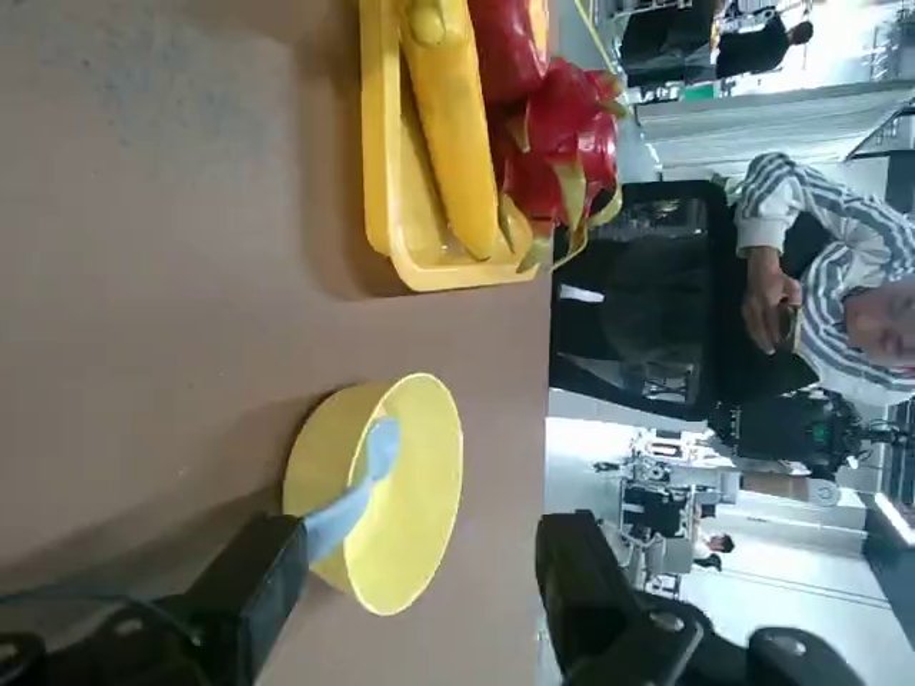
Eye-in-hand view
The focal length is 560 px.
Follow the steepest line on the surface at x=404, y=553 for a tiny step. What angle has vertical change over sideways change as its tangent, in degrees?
60 deg
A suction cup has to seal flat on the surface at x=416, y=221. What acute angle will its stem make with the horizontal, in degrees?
88 deg
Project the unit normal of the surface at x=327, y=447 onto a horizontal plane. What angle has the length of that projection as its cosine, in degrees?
17 deg
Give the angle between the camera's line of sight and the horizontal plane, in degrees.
25 deg
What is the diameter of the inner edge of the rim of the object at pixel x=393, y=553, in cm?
10.9cm
